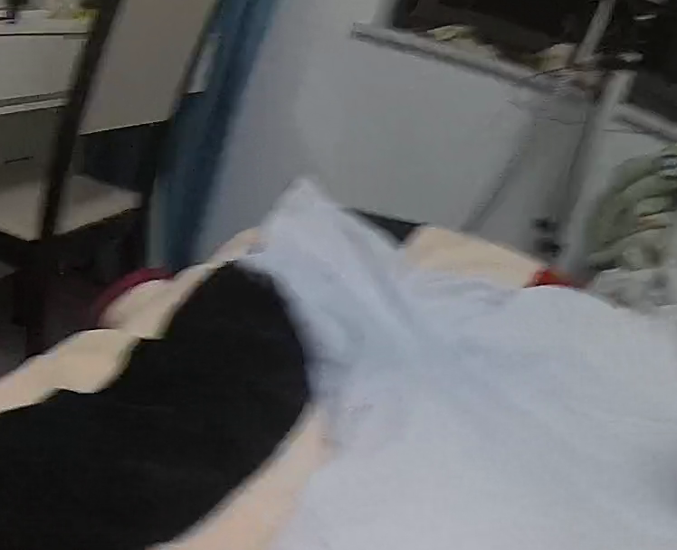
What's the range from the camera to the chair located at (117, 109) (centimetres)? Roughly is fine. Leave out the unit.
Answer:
118
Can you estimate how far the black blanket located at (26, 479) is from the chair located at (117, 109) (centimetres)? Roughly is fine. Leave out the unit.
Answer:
107
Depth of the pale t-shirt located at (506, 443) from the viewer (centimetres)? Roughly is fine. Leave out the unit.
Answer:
35
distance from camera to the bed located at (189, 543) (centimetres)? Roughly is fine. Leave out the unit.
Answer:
24
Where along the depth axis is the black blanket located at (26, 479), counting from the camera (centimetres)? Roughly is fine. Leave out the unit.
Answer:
23
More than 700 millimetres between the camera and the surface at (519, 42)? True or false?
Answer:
True
